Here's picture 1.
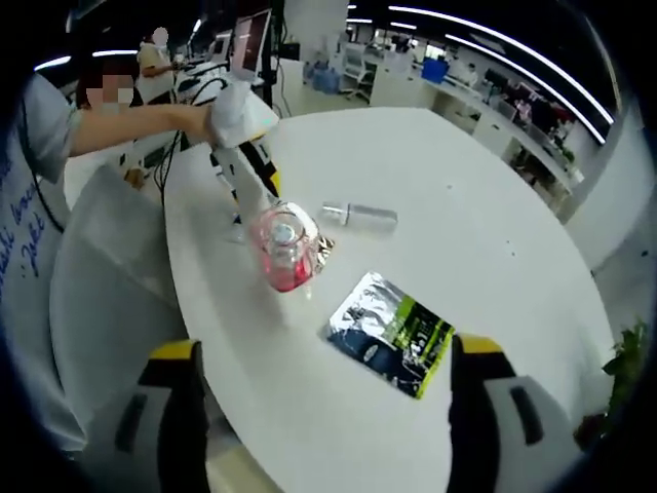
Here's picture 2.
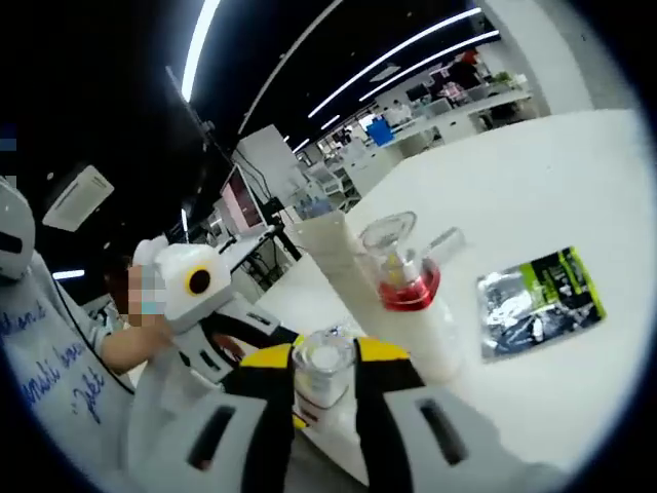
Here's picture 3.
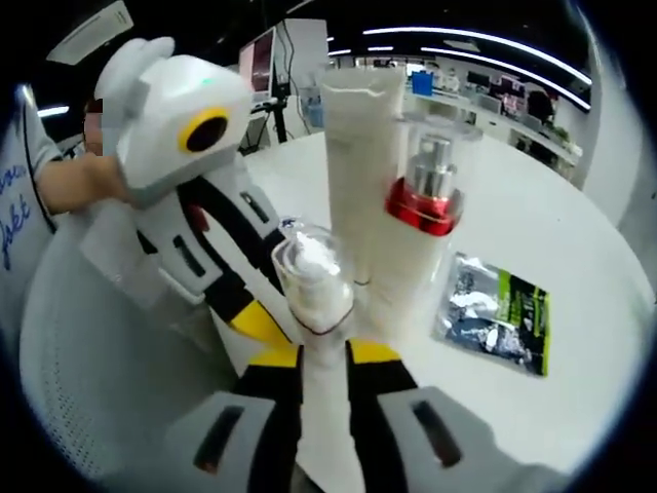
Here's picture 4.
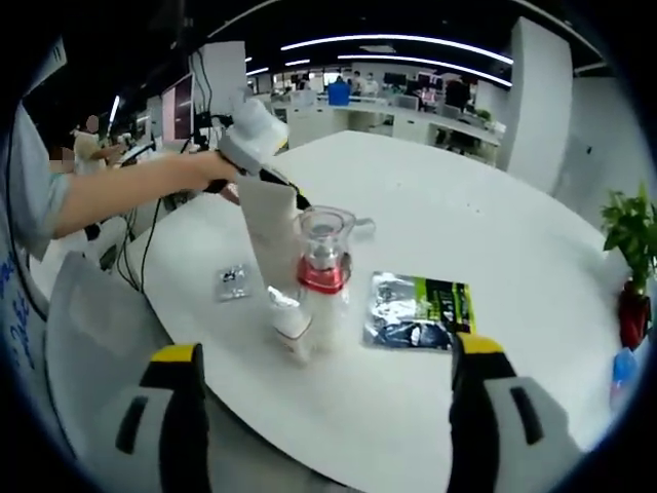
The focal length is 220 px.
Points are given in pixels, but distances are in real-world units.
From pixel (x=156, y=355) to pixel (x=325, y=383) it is 179 mm.
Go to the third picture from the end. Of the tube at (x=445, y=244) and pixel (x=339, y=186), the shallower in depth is the tube at (x=445, y=244).
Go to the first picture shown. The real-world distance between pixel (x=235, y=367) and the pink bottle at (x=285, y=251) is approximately 183 mm.
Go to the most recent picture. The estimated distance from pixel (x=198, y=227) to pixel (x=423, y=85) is 4681 mm.
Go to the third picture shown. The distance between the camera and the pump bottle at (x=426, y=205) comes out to 88 mm.
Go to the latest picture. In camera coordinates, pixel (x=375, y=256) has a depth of 343 mm.
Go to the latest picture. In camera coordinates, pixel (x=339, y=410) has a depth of 174 mm.
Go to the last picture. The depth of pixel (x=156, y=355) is 70 mm.
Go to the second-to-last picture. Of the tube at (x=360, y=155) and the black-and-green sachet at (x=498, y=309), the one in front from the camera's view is the tube.
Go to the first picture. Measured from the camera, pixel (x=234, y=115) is 187 mm away.
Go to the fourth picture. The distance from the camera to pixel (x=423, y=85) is 3082 mm.
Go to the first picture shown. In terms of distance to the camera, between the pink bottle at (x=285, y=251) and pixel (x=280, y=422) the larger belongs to pixel (x=280, y=422).
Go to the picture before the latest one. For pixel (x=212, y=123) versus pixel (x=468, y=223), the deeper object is pixel (x=468, y=223).
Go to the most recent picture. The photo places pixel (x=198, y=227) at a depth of 421 mm.
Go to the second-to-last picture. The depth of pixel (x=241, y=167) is 136 mm.
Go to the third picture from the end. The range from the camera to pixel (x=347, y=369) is 91 mm.
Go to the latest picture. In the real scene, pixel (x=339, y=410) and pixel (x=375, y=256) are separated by 236 mm, point to point.
